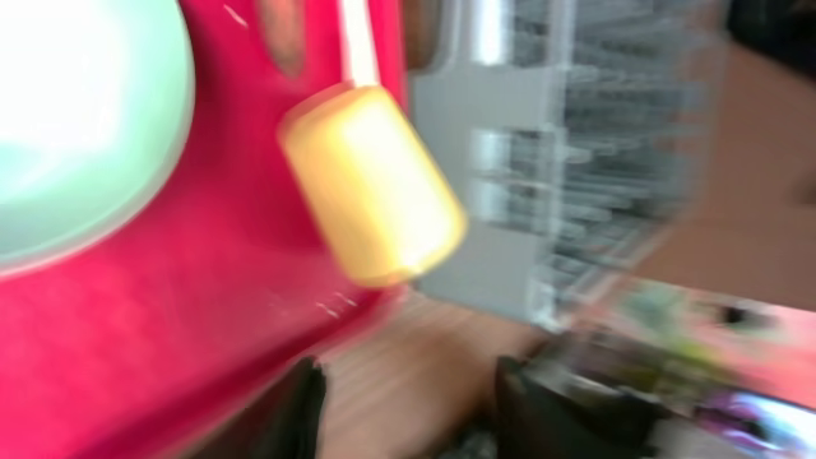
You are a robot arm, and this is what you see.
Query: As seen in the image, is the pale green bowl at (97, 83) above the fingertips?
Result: Yes
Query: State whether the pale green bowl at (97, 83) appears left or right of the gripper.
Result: Left
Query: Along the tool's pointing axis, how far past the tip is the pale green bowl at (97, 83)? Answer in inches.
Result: 3.4 inches
